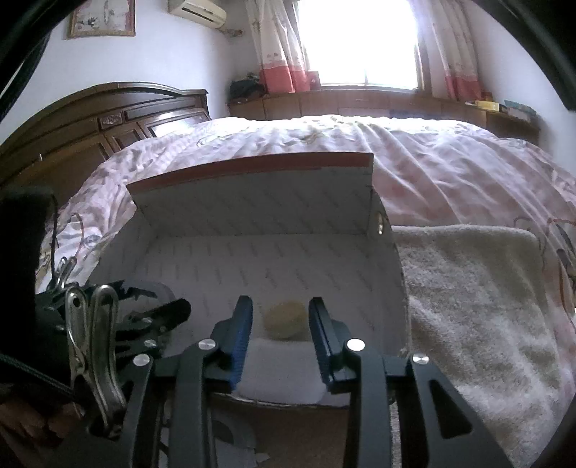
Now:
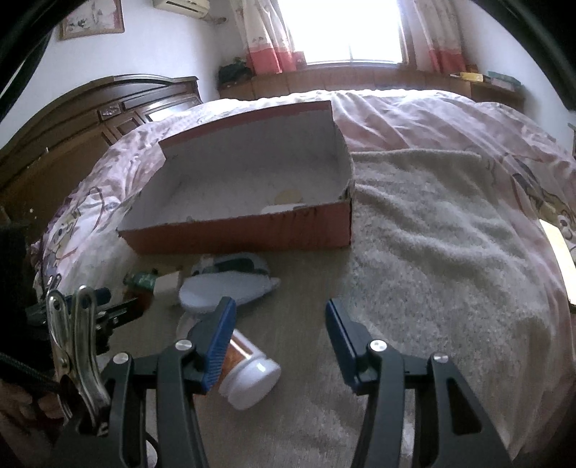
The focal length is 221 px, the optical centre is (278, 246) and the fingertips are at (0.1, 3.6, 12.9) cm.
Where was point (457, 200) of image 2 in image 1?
[509, 309]
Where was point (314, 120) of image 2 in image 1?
[342, 181]
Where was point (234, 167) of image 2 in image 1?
[224, 231]
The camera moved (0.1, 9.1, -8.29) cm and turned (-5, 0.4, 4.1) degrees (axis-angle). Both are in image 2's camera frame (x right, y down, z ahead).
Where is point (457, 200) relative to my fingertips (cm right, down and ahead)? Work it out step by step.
Same point in image 1: (509, 309)
Lens distortion: too large to triangulate
Estimated depth ≈ 19.8 cm
Right of the camera ≈ 21.8 cm
Down from the camera ≈ -5.6 cm
Offset = (right, down, depth) − fingertips = (21.8, -5.6, 19.8) − (0.1, 3.6, 12.9) = (21.7, -9.2, 6.9) cm
Between the fingers? no
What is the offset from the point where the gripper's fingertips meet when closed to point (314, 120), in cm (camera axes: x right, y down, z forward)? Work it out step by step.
Same point in image 1: (342, 181)
Lens distortion: too large to triangulate
Estimated depth ≈ 25.0 cm
Right of the camera ≈ 4.6 cm
Down from the camera ≈ -16.3 cm
Offset = (right, down, depth) − fingertips = (4.6, -16.3, 25.0) − (0.1, 3.6, 12.9) = (4.5, -19.9, 12.1) cm
Between the fingers? no
